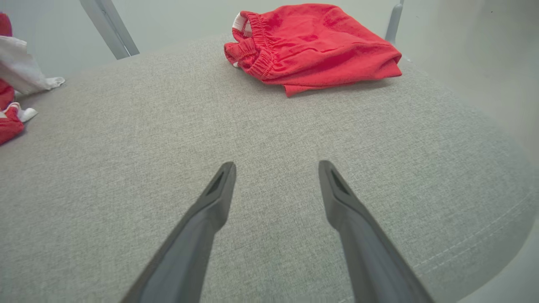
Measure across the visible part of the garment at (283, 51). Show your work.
Real span ~ 19.7 cm
Edges: (227, 58), (382, 39)
Span in pixels = sqrt((382 - 227)**2 + (58 - 39)**2) = 156 px
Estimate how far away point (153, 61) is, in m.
0.312
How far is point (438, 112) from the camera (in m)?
0.208
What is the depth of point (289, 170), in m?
0.177
